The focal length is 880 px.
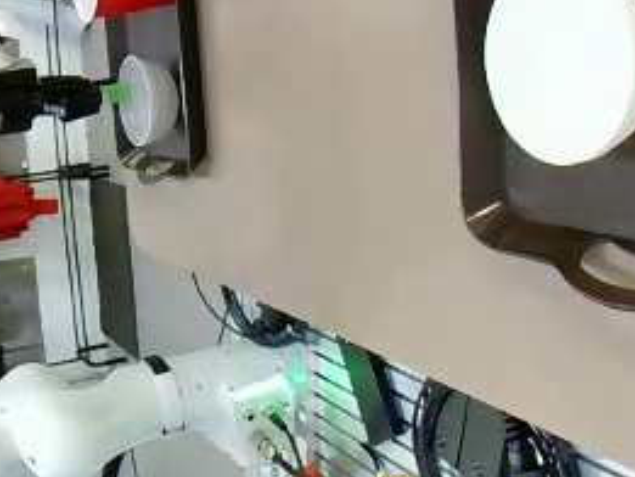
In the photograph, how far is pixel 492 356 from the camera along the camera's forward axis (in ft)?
2.055

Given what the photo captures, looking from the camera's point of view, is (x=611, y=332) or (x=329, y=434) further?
(x=329, y=434)

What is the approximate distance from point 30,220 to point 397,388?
3.078 meters

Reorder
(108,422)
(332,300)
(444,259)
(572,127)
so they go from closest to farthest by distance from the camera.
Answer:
1. (572,127)
2. (444,259)
3. (332,300)
4. (108,422)

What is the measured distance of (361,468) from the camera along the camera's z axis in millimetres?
1100

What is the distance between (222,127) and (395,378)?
1.136ft

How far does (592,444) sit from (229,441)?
74.3 centimetres

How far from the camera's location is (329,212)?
0.799 metres

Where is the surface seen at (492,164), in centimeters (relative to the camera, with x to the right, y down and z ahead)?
(11.8, -5.0, 58.4)

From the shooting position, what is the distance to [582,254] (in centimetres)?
51.7

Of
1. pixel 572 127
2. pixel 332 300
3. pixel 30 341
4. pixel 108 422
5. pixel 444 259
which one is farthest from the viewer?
pixel 30 341

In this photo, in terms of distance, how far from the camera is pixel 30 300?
394.5 centimetres

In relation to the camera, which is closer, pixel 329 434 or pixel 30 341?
pixel 329 434

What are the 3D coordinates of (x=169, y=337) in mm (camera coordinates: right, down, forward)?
(-631, 418, 3714)

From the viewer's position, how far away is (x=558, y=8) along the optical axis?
0.448 metres

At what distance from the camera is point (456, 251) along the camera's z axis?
0.648 meters

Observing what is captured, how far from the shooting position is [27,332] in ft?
13.011

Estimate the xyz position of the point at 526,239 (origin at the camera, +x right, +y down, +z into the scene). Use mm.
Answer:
(134, -1, 554)

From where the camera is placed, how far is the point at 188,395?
45.94 inches

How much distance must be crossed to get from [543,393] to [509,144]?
16.7 cm

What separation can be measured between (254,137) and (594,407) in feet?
1.626

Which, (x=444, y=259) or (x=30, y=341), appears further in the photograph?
(x=30, y=341)

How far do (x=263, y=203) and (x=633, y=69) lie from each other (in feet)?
1.796
